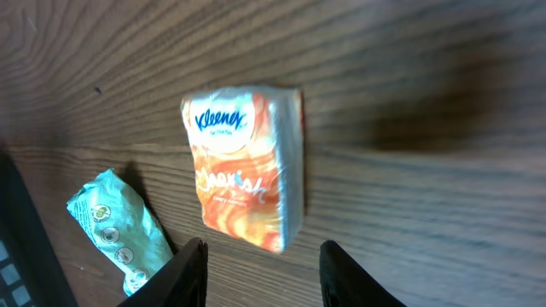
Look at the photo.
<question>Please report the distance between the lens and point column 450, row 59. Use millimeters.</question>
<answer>About 95 millimeters</answer>
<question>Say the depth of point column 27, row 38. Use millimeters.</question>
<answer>About 240 millimeters</answer>
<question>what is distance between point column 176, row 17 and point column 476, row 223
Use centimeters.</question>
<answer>About 17.2 centimeters</answer>
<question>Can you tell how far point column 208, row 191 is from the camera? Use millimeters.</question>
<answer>About 140 millimeters</answer>
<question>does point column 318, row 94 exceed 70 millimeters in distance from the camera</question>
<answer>Yes</answer>
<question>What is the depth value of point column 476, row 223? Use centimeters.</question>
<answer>About 10.8 centimeters</answer>
